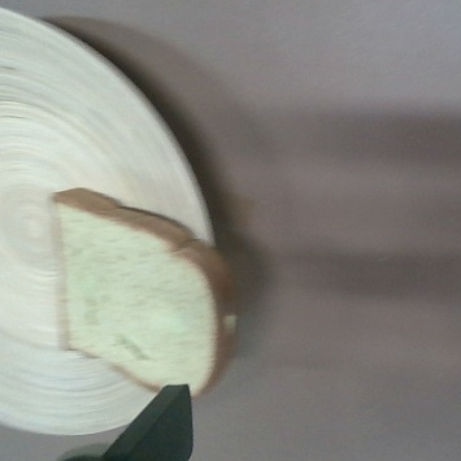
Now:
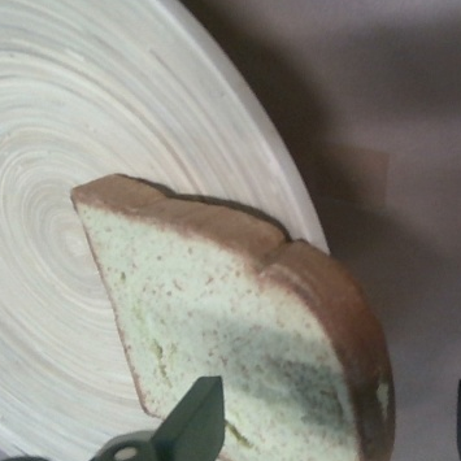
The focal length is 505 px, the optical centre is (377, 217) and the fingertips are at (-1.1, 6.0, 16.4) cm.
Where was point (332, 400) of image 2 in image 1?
[204, 322]
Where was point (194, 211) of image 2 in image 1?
[139, 216]
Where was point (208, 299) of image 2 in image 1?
[140, 265]
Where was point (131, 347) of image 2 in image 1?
[69, 299]
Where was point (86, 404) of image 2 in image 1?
[6, 347]
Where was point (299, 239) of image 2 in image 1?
[200, 238]
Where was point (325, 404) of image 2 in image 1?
[199, 325]
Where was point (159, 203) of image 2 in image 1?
[115, 209]
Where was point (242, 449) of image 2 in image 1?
[140, 360]
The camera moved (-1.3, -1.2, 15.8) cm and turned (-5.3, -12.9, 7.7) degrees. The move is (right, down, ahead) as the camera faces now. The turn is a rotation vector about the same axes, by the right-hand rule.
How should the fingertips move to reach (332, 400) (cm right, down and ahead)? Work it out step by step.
Match in image 1: (204, 322)
Lens distortion: small
With the camera's turn undone = (204, 322) rotated by (5.3, 12.9, -7.7) degrees = (337, 284)
Disparity in y = 284 − 400 = -116 px
Pixels from centre = 284 − 217 = 67 px
Depth = (focal length × move down − pixels from centre × move ahead) ÷ disparity = (505 × (-1.2) − 67 × 15.8) ÷ (-116) = (-606 − 1058.6) ÷ (-116) = -1664.6 ÷ (-116) = 14.3 cm
Right of the camera = (x − centre x) × depth ÷ focal length = (332 − 377) × 14.3 ÷ 505 = -1.3 cm
Down from the camera = (y − centre y) × depth ÷ focal length = (400 − 217) × 14.3 ÷ 505 = 5.2 cm
From the fingertips = (right, down, depth) − fingertips = (-1.3, 5.2, 14.3) − (-1.1, 6.0, 16.4) = (-0.2, -0.8, -2.1) cm
Between the fingers? yes
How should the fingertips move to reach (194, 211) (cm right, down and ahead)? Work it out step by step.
Match in image 1: (139, 216)
Lens distortion: small
With the camera's turn undone = (139, 216) rotated by (5.3, 12.9, -7.7) degrees = (265, 193)
Disparity in x = 265 − 194 = 71 px
Pixels from centre = 265 − 377 = -112 px
Depth = (focal length × move right − pixels from centre × move ahead) ÷ disparity = (505 × (-1.3) − (-112) × 15.8) ÷ 71 = (-656.5 − (-1769.6)) ÷ 71 = 1113.1 ÷ 71 = 15.7 cm
Right of the camera = (x − centre x) × depth ÷ focal length = (194 − 377) × 15.7 ÷ 505 = -5.7 cm
Down from the camera = (y − centre y) × depth ÷ focal length = (211 − 217) × 15.7 ÷ 505 = -0.2 cm
From the fingertips = (right, down, depth) − fingertips = (-5.7, -0.2, 15.7) − (-1.1, 6.0, 16.4) = (-4.6, -6.2, -0.7) cm
Between the fingers? no
